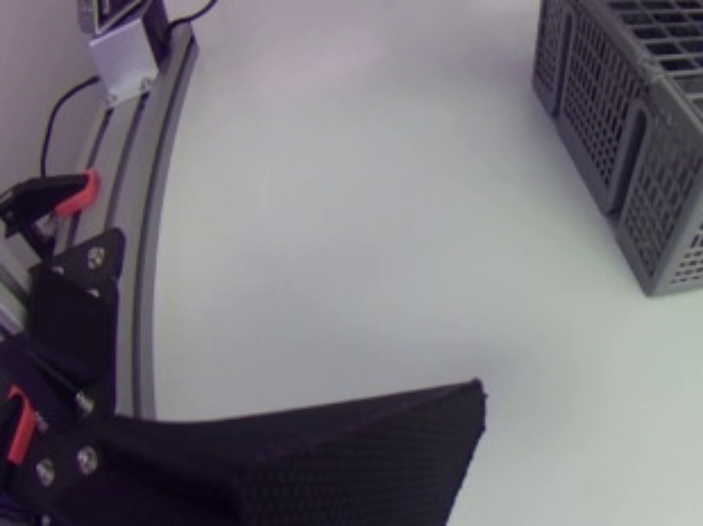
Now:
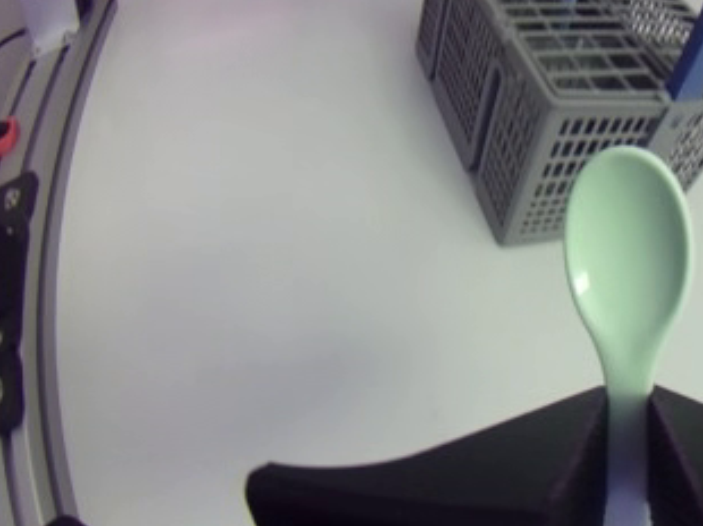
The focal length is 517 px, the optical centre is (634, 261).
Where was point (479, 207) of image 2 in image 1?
[621, 254]
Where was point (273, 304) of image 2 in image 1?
[403, 369]
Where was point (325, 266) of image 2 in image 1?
[459, 326]
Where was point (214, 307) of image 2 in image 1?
[335, 372]
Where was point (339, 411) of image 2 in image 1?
[484, 483]
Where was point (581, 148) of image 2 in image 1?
out of view
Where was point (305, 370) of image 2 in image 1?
hidden
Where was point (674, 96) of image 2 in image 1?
out of view
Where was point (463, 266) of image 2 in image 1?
[610, 321]
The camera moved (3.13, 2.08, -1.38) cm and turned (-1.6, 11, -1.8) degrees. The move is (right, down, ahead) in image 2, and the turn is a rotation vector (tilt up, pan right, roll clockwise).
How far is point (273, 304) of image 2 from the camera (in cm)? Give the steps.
Match in image 1: (403, 369)
Lens distortion: too large to triangulate
Depth by eye ≈ 22.5 cm
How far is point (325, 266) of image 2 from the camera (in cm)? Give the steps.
Match in image 1: (459, 326)
Lens distortion: too large to triangulate
Depth by eye ≈ 24.9 cm
